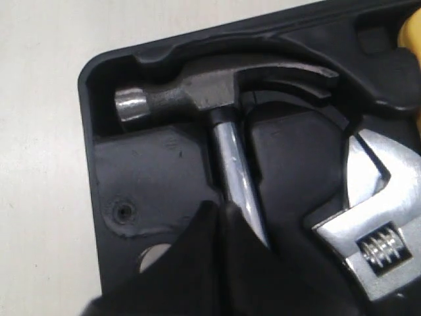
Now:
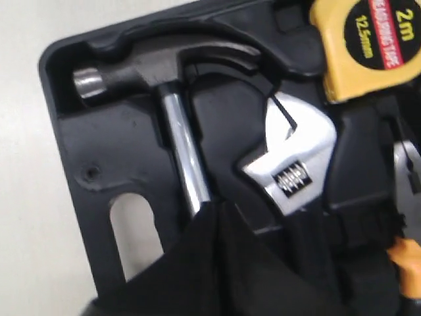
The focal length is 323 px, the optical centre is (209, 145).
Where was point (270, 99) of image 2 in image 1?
[352, 137]
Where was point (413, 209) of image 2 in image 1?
out of view
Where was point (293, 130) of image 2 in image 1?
[384, 180]
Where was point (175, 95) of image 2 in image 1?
[230, 123]
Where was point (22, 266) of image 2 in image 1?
out of view
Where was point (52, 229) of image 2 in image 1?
[70, 275]
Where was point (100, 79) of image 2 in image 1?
[144, 100]
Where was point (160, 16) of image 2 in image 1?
[220, 32]
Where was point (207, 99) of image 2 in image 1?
[269, 131]
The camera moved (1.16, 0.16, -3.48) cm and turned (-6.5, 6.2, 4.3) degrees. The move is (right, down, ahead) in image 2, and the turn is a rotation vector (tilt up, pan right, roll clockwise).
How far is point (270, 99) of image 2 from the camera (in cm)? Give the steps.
Same point in image 1: (352, 137)
Lens distortion: small
Without the rotation = (352, 137) rotated by (6.5, -6.2, -4.3) degrees = (311, 92)
Disparity in x = 311 - 270 = 41 px
Pixels from centre = 311 - 209 = 102 px
Depth = (focal length * move right - pixels from centre * move ahead) / disparity = (323 * 1.16 - 102 * (-3.48)) / 41 = (374.68 - (-354.96)) / 41 = 729.64 / 41 = 17.8 cm
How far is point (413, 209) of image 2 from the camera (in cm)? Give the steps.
Same point in image 1: out of view, so can't triangulate
Depth by eye ~ 17.6 cm
